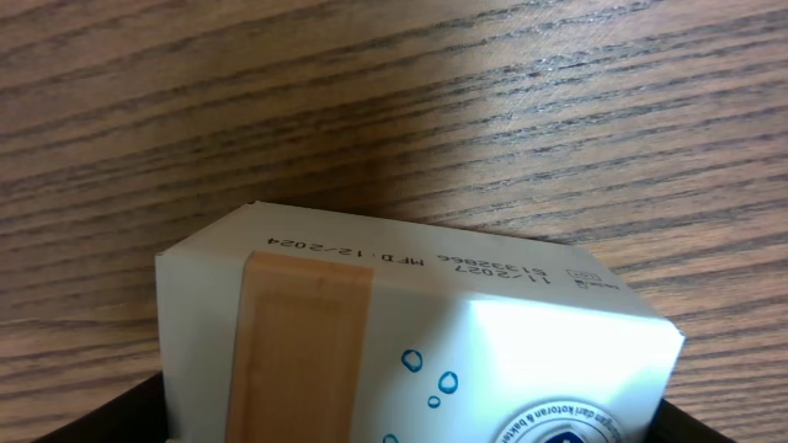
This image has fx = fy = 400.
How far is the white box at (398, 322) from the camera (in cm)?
6.0
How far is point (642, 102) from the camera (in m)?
0.081
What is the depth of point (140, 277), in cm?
10.0
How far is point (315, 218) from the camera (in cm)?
8.4
